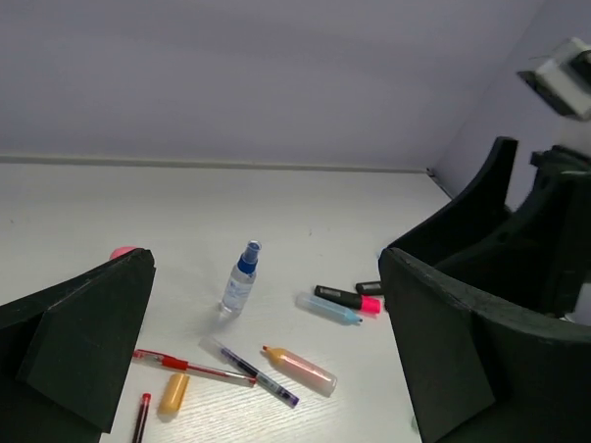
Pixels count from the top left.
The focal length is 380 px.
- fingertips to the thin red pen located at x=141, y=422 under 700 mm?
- Yes
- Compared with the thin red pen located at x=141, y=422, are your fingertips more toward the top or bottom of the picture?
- Top
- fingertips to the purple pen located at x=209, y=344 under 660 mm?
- Yes
